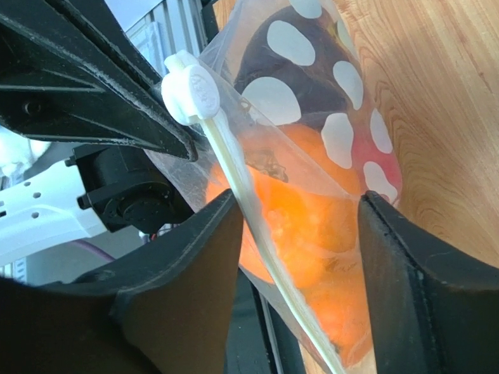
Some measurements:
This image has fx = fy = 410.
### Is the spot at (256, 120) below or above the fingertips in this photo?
above

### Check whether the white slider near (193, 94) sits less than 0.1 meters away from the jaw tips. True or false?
true

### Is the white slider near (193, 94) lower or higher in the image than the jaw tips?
higher

